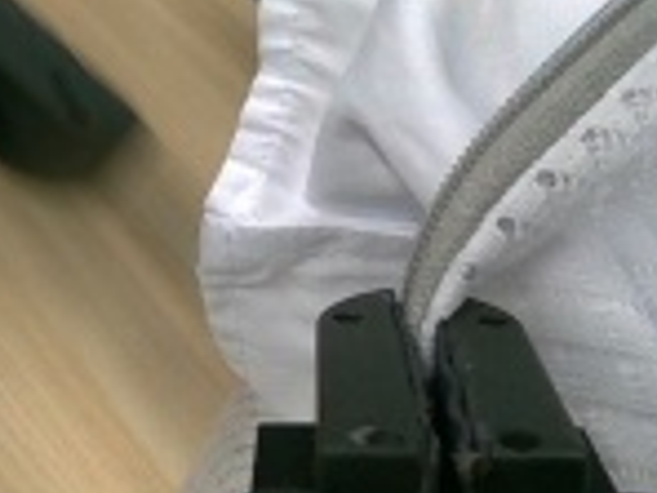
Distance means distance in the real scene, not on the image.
Point x=312, y=68 and point x=64, y=401 sit about 3.8 in from each other.
The scene depth at point x=42, y=290 is 8.8 in.
Along the camera's viewing axis, point x=312, y=68 is 6.0 in out.
Out of point x=588, y=397 and point x=64, y=401, closest to the camera is point x=588, y=397.
Point x=215, y=170 lies at roughly 9.7 in from the camera.
The estimated depth of point x=33, y=459 from the camera is 7.8 in.
Measured in 3D, the distance from point x=588, y=397 to point x=215, y=170 is 5.1 in.
